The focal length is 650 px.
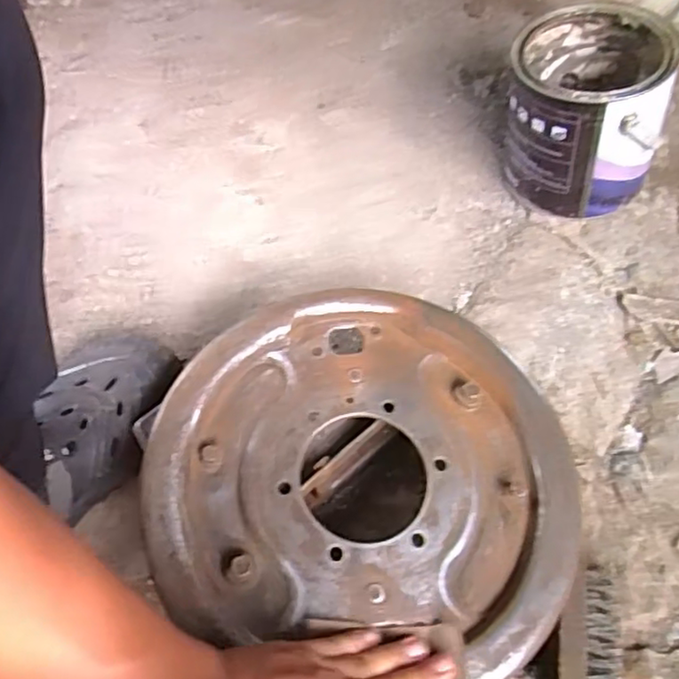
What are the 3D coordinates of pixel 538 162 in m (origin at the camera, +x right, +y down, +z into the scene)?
(0.193, -0.172, 0.625)

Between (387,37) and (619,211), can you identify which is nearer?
(619,211)

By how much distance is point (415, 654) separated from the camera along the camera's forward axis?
1.326ft

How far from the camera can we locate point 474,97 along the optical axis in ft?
2.50

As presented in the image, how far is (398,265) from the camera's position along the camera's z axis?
26.80 inches

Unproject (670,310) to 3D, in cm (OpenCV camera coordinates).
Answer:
(31.8, -2.8, 61.9)

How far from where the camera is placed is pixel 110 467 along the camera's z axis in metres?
0.53

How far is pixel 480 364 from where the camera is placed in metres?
0.50

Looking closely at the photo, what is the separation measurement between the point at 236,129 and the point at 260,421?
1.428 feet

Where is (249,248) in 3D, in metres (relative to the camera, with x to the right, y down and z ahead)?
(-0.097, -0.098, 0.701)

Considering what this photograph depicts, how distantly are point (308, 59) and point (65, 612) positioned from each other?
2.387 ft

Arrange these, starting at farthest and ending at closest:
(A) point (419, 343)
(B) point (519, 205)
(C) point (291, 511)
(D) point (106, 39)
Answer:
(D) point (106, 39) > (B) point (519, 205) > (A) point (419, 343) > (C) point (291, 511)

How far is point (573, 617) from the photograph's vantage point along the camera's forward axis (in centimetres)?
48.4

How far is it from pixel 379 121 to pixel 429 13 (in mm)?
187

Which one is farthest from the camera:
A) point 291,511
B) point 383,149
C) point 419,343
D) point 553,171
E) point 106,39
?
point 106,39

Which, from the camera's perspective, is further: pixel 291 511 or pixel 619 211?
pixel 619 211

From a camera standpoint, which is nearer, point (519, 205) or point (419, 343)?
point (419, 343)

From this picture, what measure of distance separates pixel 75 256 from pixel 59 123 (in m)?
0.21

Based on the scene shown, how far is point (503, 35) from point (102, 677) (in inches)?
31.17

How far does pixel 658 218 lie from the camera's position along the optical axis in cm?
67.0

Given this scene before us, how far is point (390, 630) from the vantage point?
0.42 metres

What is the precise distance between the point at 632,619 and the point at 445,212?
0.42m

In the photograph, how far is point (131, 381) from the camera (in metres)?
0.55
